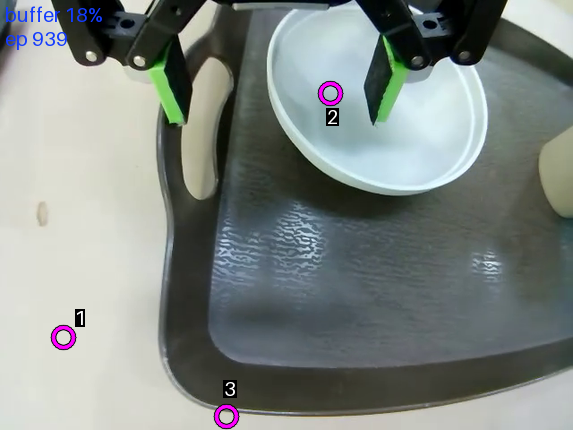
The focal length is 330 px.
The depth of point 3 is 15.5cm.
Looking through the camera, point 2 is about 16.5cm away.
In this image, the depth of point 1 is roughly 15.3cm.
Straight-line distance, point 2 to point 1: 21.0cm.
